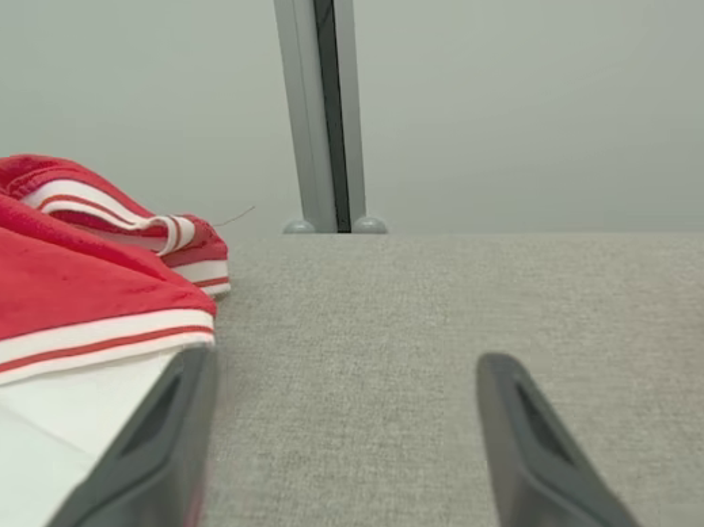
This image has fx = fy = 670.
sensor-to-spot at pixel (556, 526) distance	2.9 in
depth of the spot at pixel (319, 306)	12.9 in
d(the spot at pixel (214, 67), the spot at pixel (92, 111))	5.7 in
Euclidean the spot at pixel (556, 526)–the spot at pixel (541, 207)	25.4 in
